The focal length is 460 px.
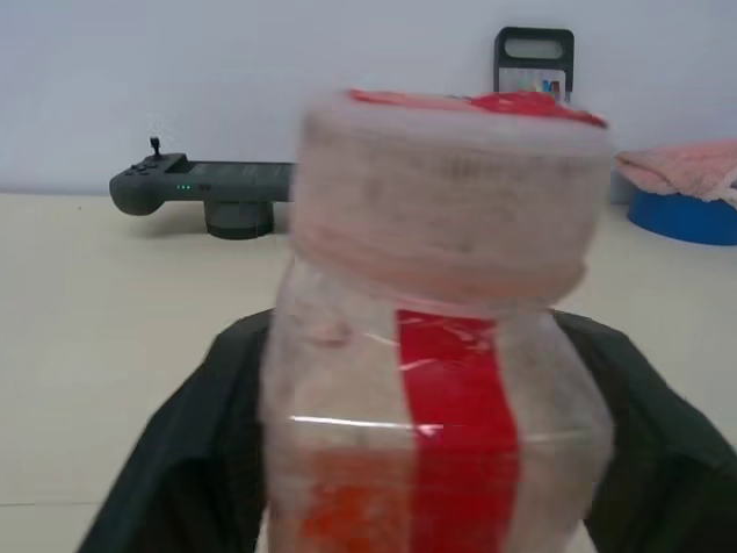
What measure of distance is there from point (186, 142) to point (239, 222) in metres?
0.15

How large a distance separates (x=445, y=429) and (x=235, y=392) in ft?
0.10

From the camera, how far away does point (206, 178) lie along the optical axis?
42.1 cm

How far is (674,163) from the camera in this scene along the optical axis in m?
0.47

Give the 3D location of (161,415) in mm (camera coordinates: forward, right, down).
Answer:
(63, -28, 19)

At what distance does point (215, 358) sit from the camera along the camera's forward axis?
7.0 cm

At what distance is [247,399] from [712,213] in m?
0.53

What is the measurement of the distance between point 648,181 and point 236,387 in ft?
1.75

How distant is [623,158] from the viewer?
53.4cm

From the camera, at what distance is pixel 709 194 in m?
0.44

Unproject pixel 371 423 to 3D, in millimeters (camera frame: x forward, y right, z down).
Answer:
(60, 0, 19)

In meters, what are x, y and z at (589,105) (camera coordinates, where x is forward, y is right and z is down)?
(0.527, 0.254, -0.198)

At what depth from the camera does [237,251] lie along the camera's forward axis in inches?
16.10

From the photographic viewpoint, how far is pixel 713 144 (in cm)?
47.0

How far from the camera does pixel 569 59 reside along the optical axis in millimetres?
494

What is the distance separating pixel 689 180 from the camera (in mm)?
451

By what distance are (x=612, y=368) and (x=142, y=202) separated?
0.42 metres

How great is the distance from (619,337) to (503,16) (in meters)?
0.51
